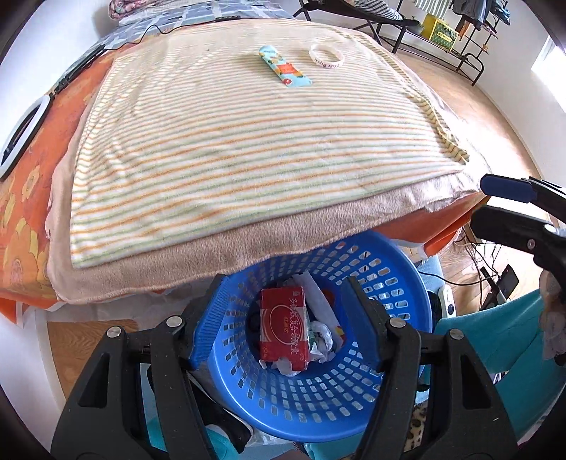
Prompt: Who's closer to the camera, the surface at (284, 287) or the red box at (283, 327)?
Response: The red box at (283, 327).

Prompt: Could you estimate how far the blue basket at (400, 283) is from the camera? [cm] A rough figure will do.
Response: About 24 centimeters.

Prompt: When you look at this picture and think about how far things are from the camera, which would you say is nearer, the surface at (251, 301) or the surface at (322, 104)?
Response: The surface at (322, 104).

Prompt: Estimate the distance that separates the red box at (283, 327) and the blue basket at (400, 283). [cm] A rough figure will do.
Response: About 21 centimeters.

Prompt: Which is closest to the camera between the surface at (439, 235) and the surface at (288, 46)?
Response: The surface at (288, 46).

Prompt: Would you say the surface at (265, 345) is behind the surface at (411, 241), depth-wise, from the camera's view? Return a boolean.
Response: False

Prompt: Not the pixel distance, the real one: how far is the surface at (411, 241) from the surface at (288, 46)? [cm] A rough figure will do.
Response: About 44 centimeters.

